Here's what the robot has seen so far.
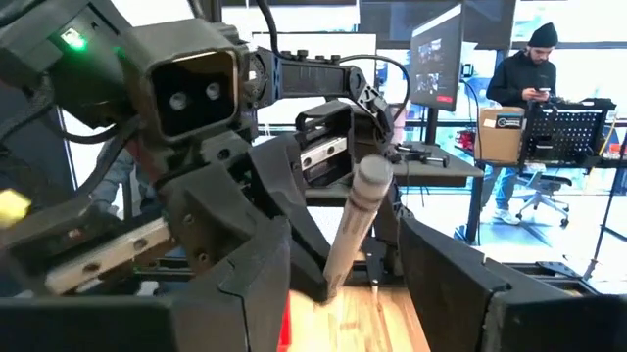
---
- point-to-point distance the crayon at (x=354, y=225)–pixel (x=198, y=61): 105 millimetres
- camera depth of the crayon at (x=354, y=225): 89 millimetres
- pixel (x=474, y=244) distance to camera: 2557 millimetres
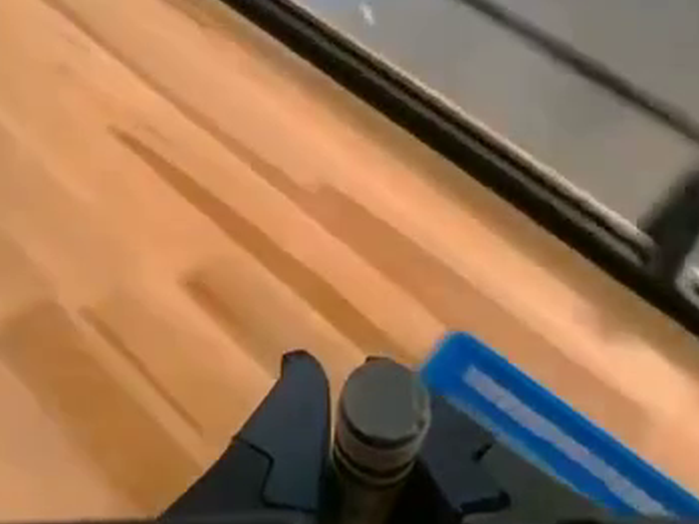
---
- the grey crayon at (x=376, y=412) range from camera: 72 millimetres
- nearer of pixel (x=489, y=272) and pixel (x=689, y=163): pixel (x=489, y=272)
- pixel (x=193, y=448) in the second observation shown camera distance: 304 millimetres
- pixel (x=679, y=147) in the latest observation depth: 1729 millimetres
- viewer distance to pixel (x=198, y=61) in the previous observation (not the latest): 141 millimetres
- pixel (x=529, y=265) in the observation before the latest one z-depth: 706 millimetres
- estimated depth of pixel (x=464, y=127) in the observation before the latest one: 2853 millimetres
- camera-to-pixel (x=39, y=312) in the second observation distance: 329 millimetres
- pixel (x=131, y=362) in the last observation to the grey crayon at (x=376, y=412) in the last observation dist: 277 millimetres
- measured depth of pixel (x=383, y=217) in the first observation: 588 millimetres
